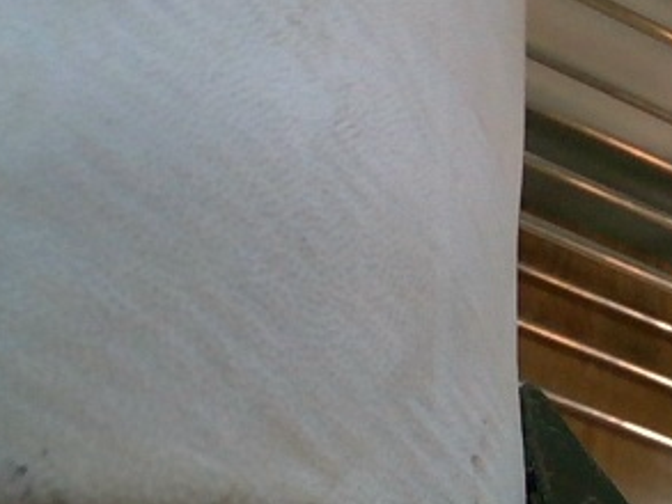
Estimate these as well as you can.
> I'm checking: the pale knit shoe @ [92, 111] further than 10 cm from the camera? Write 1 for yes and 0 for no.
0
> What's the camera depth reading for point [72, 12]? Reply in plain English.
Somewhere near 6.4 cm.
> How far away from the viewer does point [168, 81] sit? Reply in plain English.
The camera is 6.3 cm from point [168, 81].
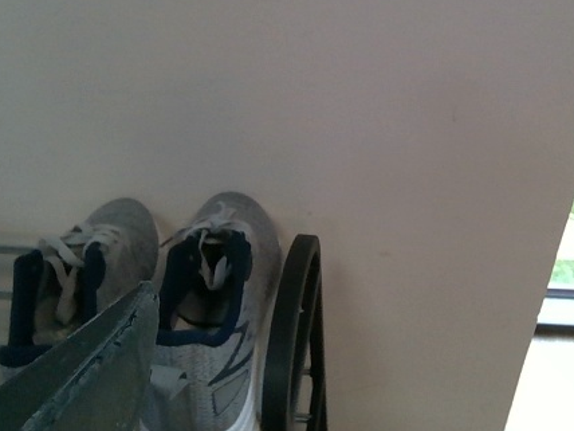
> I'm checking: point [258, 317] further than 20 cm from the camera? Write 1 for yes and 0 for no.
1
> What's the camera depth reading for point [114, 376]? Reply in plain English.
Somewhere near 8.7 cm.
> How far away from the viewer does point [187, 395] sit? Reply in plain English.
The camera is 36.1 cm from point [187, 395].
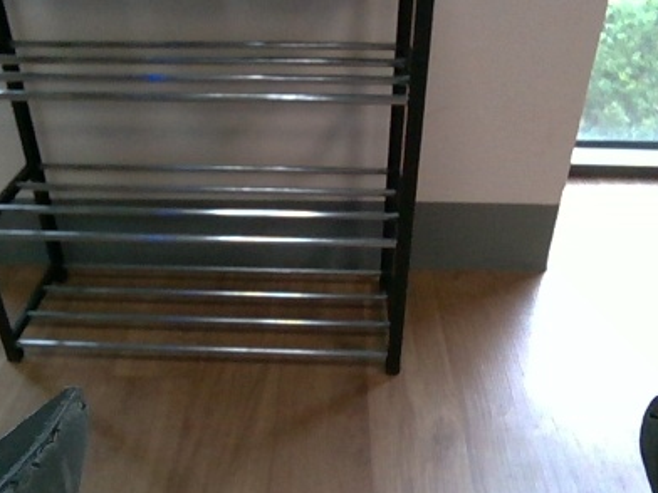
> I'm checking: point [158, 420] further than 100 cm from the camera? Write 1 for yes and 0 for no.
0
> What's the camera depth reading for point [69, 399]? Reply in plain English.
Somewhere near 9.2 cm.
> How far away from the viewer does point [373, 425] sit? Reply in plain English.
The camera is 76.7 cm from point [373, 425].
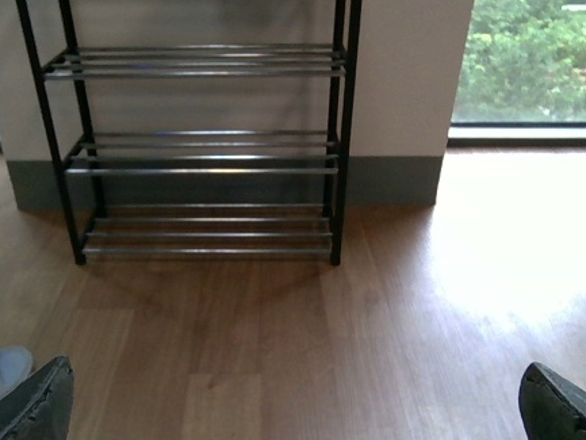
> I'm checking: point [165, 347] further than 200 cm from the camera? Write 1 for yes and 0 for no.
0
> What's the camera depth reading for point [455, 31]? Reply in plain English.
Somewhere near 106.9 cm.
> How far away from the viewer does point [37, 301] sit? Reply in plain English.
The camera is 89.4 cm from point [37, 301].
